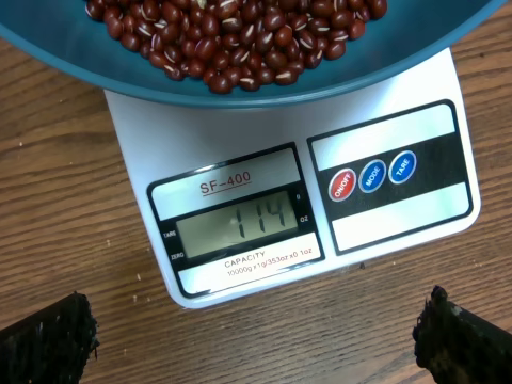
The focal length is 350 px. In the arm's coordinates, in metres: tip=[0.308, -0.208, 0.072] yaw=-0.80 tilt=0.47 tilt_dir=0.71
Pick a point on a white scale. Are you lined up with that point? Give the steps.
White scale: at (289, 191)
Spot straight below the gripper: (257, 268)
Offset right in the image: about 0.014 m
Offset up in the image: about 0.036 m
Image right, in the arm's axes = (cos(yaw), sin(yaw)) = (cos(-0.80), sin(-0.80)) = (0.697, -0.717)
Image up, in the arm's axes = (-sin(yaw), cos(yaw)) = (0.717, 0.697)
Move = offset right * image right + offset up * image up = 0.014 * (0.697, -0.717) + 0.036 * (0.717, 0.697) = (0.036, 0.015) m
New position = tip + move = (0.308, -0.208) + (0.036, 0.015) = (0.344, -0.193) m
Distance to move = sqrt(0.036^2 + 0.015^2) = 0.039 m
Lined up (within 0.02 m)? 0.039 >= 0.02, so no
